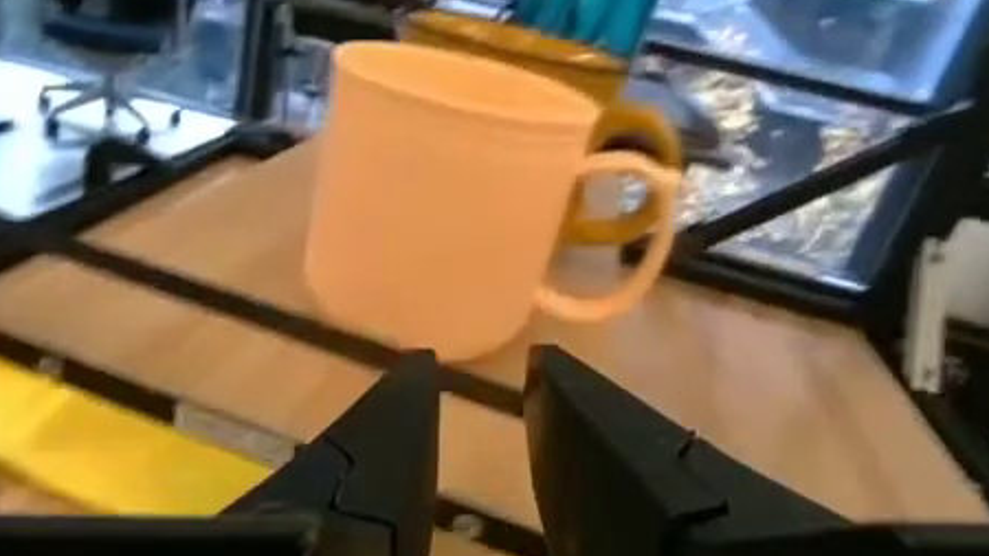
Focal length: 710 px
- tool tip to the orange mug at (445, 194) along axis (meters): 0.10
